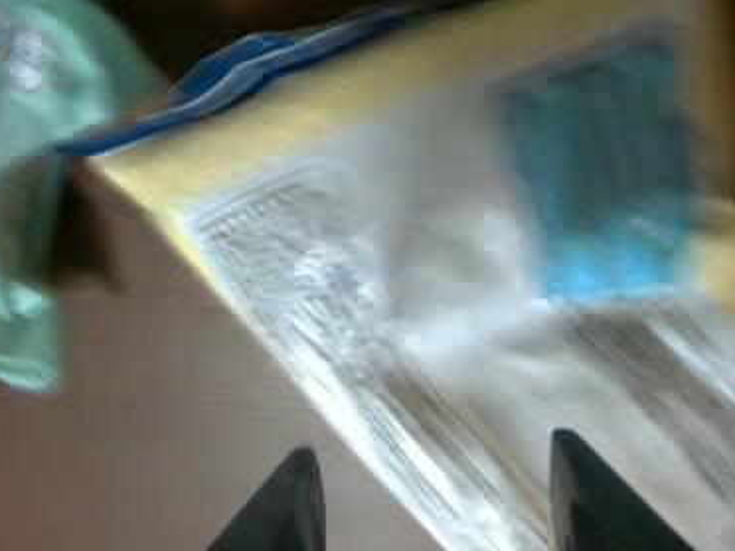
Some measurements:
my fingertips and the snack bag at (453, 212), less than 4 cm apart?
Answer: no
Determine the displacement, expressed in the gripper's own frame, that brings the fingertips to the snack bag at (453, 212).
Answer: 0.8 cm right; 2.2 cm up; 5.9 cm forward
